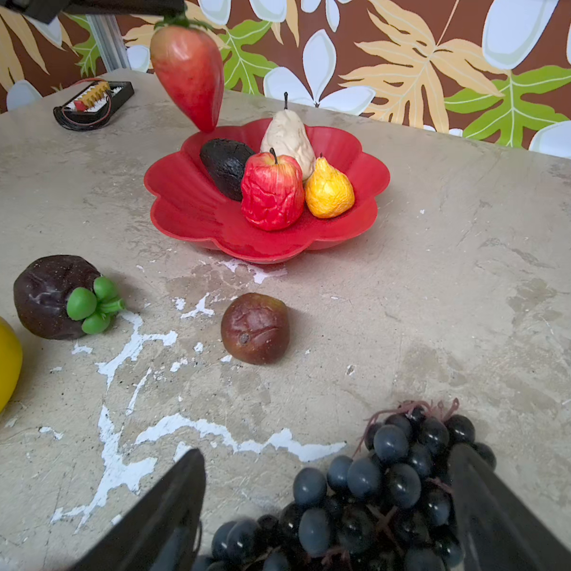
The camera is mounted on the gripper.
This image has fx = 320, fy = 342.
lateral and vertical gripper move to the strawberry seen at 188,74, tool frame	0.102 metres left and 0.111 metres up
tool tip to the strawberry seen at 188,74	0.273 metres
